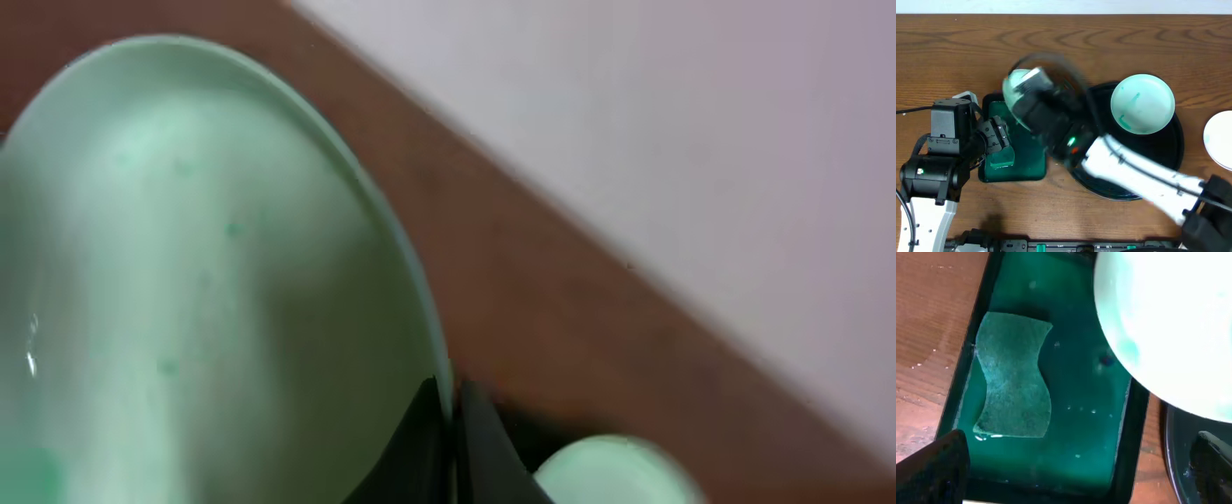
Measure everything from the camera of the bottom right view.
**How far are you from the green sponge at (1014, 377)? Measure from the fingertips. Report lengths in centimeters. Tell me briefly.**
The gap is 20.5 cm.

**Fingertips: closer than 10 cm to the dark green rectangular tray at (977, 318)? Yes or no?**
no

